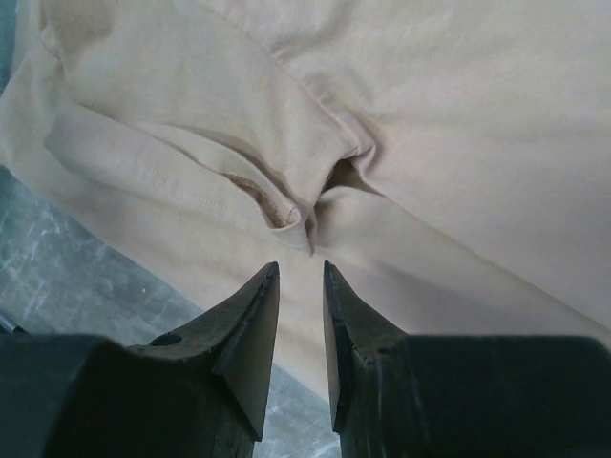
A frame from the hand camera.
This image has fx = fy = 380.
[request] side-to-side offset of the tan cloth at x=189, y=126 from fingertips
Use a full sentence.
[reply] Centering the tool tip on the tan cloth at x=189, y=126 calls for a sideways translation of 6.6 cm left.
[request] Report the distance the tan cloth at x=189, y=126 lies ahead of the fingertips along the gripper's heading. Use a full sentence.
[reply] The forward offset of the tan cloth at x=189, y=126 from the gripper's fingertips along the tool axis is 9.8 cm.
